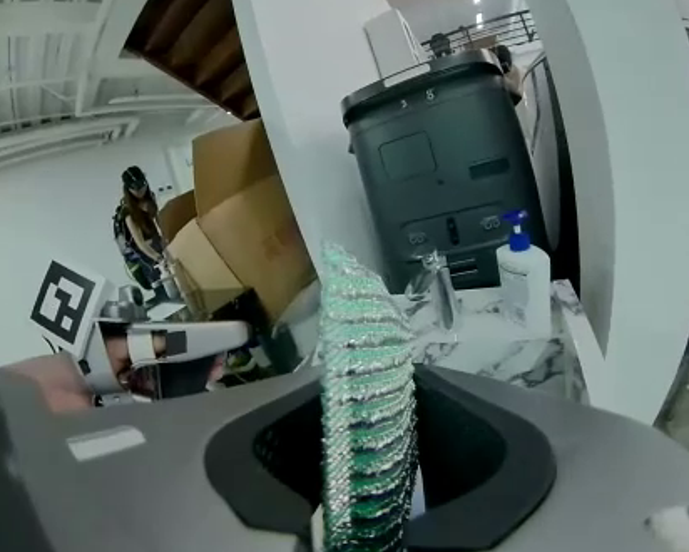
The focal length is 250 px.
| depth to the scrubber at pixel (363, 427) (mm) | 72 |
| sensor-to-spot at (546, 30) distance (mm) | 260 |
| the spot at (464, 111) camera distance (mm) | 539 |
| the spot at (527, 243) vs the spot at (372, 47) closest | spot at (527, 243) |
| estimated 3D distance, the scrubber at pixel (363, 427) to the spot at (546, 30) (mm) | 682 |
